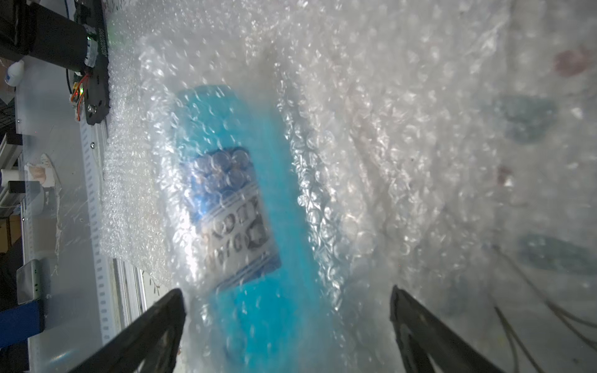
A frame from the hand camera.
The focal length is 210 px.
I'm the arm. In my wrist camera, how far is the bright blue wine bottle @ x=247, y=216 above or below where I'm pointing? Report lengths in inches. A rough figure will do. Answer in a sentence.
From the hand camera's perspective, the bright blue wine bottle @ x=247, y=216 is offset from the gripper centerline by 1 in up.
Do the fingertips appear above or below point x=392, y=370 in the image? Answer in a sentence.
The fingertips appear above point x=392, y=370 in the image.
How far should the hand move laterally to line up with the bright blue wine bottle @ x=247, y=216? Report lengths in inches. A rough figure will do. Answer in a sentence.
Measured left/right from the fingertips, the bright blue wine bottle @ x=247, y=216 sits 1 in left.
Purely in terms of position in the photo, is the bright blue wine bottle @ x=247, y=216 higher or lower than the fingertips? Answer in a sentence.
The bright blue wine bottle @ x=247, y=216 is higher in the photo.
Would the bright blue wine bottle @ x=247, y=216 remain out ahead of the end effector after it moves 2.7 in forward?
no
